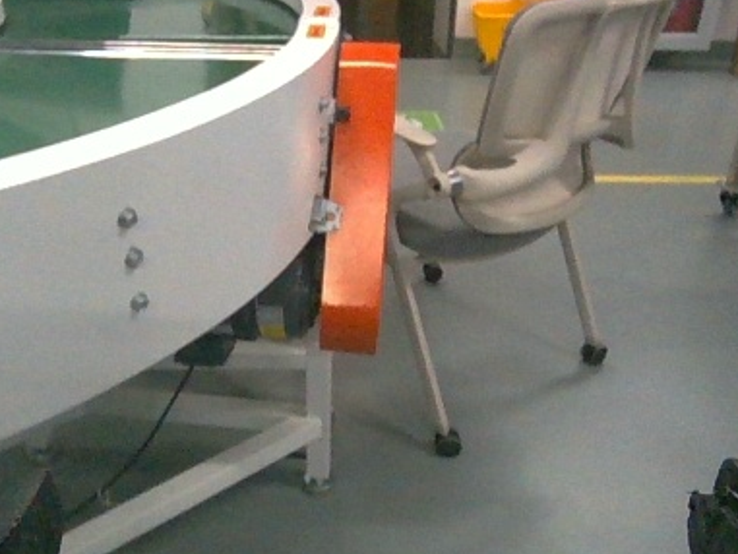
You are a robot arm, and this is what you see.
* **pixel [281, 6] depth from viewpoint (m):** 1.45
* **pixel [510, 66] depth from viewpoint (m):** 1.24
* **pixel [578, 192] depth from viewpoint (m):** 1.59
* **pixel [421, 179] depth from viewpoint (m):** 1.43
